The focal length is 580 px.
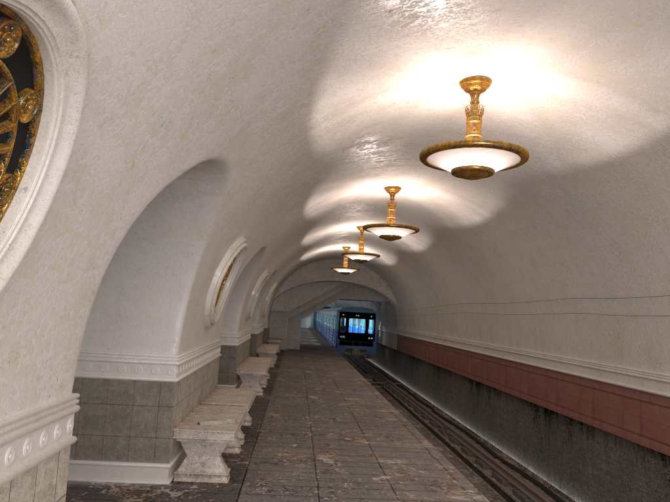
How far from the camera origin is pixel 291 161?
6.36 metres

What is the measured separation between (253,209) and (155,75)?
429cm

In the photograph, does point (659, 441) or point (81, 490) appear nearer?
point (81, 490)

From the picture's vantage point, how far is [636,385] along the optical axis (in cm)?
751

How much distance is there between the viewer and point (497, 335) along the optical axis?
12736mm

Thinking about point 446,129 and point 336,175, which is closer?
point 446,129

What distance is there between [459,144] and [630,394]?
4.75m

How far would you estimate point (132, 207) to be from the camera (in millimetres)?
3234

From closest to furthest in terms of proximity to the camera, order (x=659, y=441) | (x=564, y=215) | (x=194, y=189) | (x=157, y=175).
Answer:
(x=157, y=175) < (x=194, y=189) < (x=659, y=441) < (x=564, y=215)

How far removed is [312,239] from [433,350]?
5931 millimetres

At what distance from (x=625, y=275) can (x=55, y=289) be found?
6931 mm

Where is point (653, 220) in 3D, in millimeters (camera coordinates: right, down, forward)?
(3494, -331, 6379)

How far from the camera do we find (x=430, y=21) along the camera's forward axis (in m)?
4.26

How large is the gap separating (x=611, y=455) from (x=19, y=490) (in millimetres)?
7952

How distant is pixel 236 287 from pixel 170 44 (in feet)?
30.7

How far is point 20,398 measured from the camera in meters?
2.47

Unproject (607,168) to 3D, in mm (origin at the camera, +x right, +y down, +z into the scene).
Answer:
(2974, -904, 6359)

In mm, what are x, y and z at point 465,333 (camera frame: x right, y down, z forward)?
(3395, 2155, 15164)

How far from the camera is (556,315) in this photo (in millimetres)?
9763

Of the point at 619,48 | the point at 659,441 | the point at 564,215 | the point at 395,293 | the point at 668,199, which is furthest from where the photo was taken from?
the point at 395,293

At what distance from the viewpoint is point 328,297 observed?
88.3 ft

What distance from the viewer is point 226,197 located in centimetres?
530
